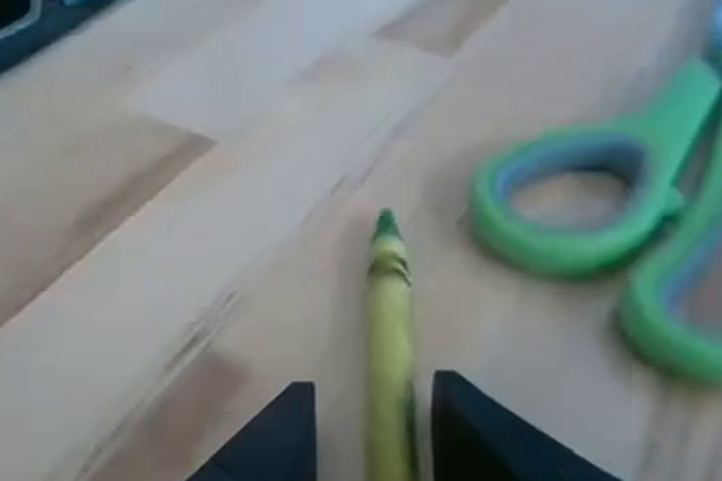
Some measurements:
How far apart are the fingertips and the yellow-green crayon at column 390, row 384 (cm)? Tell me briefly.

The separation between the fingertips and the yellow-green crayon at column 390, row 384 measures 0.5 cm.

